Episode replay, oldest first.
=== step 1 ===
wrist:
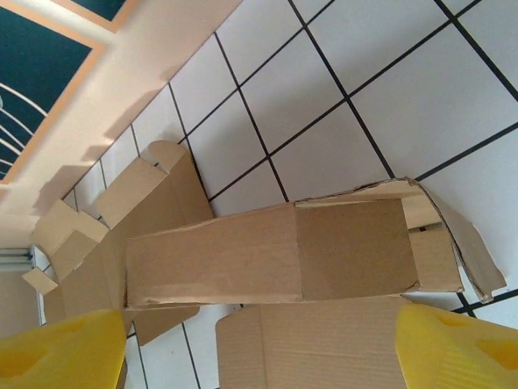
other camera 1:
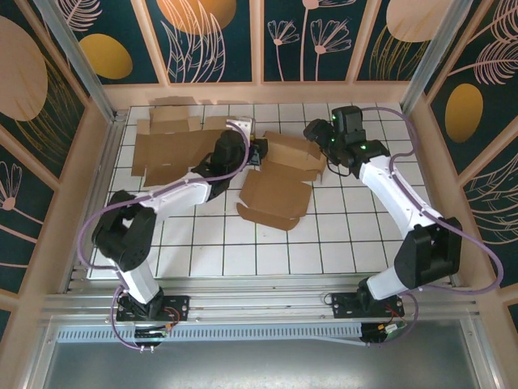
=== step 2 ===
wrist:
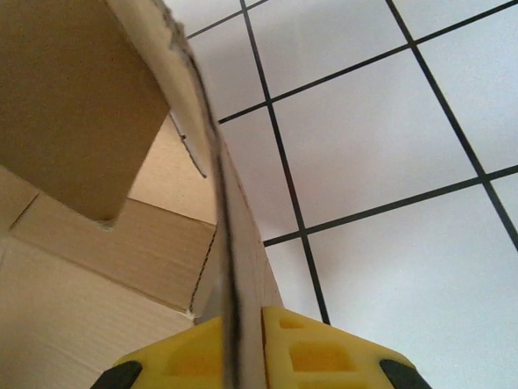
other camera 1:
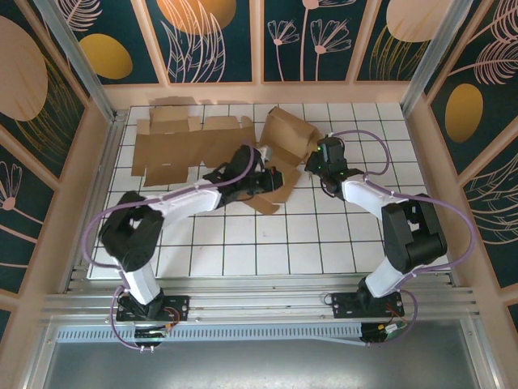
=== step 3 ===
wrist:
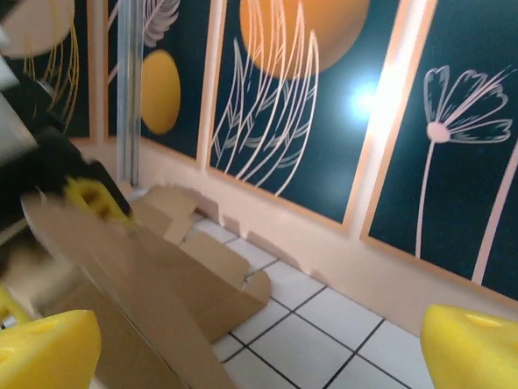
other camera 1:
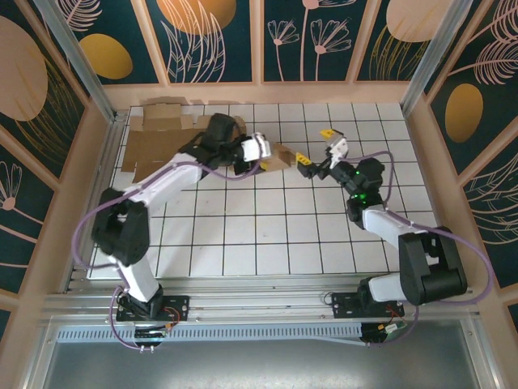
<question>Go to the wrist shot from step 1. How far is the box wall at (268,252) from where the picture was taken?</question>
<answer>about 18.0 centimetres</answer>
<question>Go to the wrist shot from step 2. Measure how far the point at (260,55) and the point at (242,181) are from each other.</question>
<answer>about 10.4 centimetres</answer>
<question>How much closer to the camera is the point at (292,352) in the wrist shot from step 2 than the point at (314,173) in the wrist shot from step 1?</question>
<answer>27.1 centimetres</answer>
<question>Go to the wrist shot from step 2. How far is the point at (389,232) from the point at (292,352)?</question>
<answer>about 14.0 centimetres</answer>
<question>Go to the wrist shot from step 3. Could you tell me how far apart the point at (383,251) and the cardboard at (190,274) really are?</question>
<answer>about 29.1 centimetres</answer>
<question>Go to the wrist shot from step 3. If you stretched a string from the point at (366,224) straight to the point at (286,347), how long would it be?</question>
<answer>about 20.6 centimetres</answer>
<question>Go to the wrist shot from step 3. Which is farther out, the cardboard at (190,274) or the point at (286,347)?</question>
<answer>the cardboard at (190,274)</answer>
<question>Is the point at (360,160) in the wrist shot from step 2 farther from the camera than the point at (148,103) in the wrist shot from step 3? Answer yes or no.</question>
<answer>no</answer>
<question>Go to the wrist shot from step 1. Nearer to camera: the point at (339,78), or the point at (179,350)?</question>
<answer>the point at (339,78)</answer>
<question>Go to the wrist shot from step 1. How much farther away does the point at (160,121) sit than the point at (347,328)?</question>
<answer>about 19.7 centimetres</answer>
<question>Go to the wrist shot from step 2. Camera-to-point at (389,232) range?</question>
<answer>about 19.0 centimetres</answer>
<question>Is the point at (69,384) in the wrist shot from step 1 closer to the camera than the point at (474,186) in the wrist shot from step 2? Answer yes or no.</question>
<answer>yes</answer>
